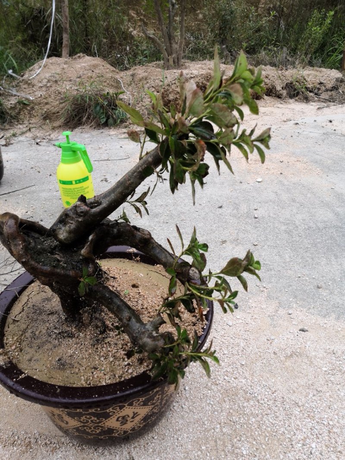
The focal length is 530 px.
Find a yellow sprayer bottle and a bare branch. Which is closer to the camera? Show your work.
Yellow sprayer bottle: at (74, 171), depth ≈ 210.3 cm
Bare branch: at (139, 244), depth ≈ 122.2 cm
Comparison: 122.2 < 210.3
Answer: bare branch
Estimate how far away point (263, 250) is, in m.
2.174
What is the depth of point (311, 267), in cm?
207.4
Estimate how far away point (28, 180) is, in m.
2.877
